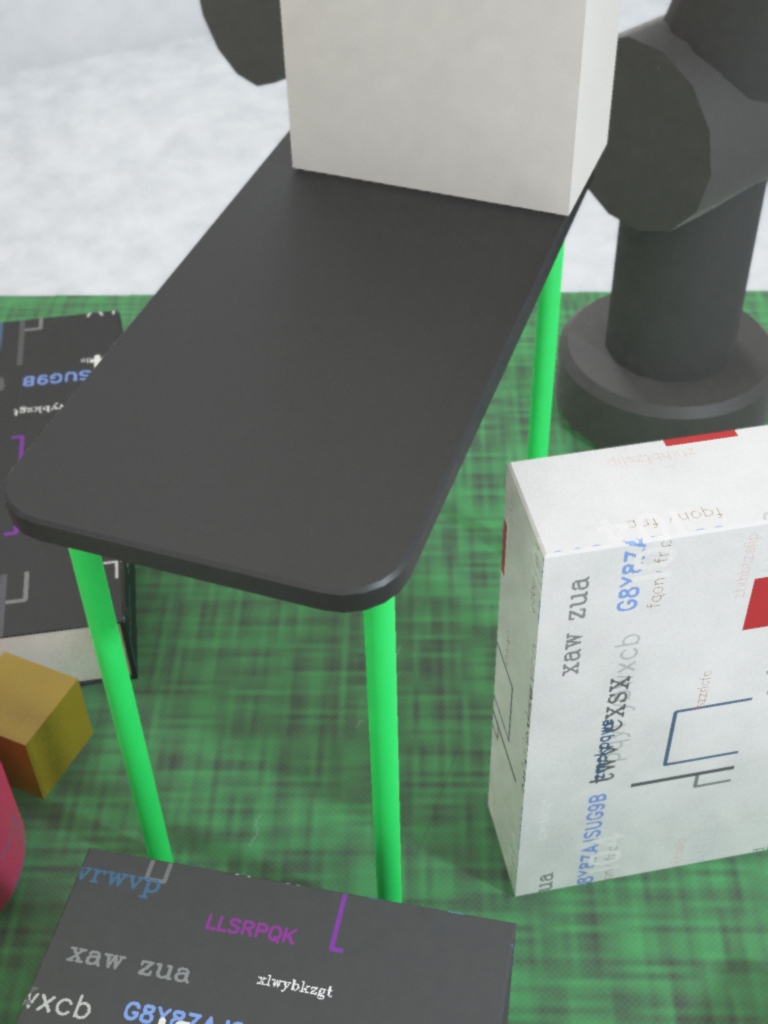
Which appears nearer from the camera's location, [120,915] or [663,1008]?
[120,915]

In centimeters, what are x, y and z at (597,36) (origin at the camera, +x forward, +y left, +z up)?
(40.4, -6.4, 14.3)

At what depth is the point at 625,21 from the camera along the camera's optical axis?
289.0 cm

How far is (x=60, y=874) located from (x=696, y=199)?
35.0cm

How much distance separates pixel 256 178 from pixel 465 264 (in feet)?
0.285

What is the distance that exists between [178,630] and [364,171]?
21.6 cm

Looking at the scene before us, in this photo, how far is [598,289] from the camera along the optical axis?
7.069 feet

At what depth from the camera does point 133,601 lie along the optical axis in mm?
562

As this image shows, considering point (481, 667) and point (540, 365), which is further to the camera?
point (481, 667)

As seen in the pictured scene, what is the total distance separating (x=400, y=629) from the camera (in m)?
0.558

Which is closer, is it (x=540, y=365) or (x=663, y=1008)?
(x=663, y=1008)

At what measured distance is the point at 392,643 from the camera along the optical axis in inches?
13.81

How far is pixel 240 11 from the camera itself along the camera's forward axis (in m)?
0.652

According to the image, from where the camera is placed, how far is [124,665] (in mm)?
403

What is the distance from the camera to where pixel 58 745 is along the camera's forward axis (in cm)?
50.0

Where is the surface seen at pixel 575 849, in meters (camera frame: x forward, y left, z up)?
(0.453, -0.065, -0.114)

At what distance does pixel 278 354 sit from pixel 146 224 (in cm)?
204.0

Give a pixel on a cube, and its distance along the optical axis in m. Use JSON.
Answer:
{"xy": [39, 724], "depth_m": 0.484}
